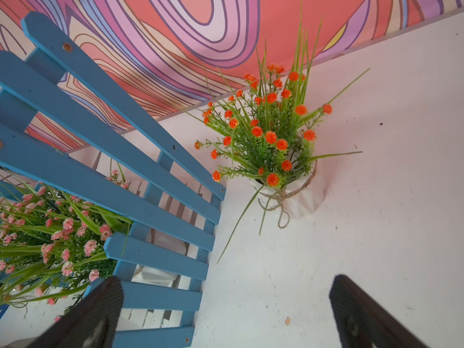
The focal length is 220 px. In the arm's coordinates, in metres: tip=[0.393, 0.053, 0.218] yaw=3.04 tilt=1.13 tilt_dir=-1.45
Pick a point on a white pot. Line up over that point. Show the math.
White pot: at (301, 204)
Going straight down, the gripper lands at: (307, 314)
Error right in the image ≈ 0.020 m, after correcting for the viewing angle (in raw pixels, the point is left of the landing spot)
Error up in the image ≈ 0.103 m
Image right, in the arm's axes = (cos(yaw), sin(yaw)) = (cos(3.04), sin(3.04)) = (-0.995, 0.101)
Image up, in the arm's axes = (-sin(yaw), cos(yaw)) = (-0.101, -0.995)
Move = error right · image right + error up · image up = 0.020 · (-0.995, 0.101) + 0.103 · (-0.101, -0.995) = (-0.030, -0.100) m
Goal = tip + move = (0.393, 0.053) + (-0.030, -0.100) = (0.363, -0.047) m
Length of the move = √((-0.030)² + (-0.100)²) = 0.104 m
Already lined up (within 0.02 m)? 0.104 ≥ 0.02, so no
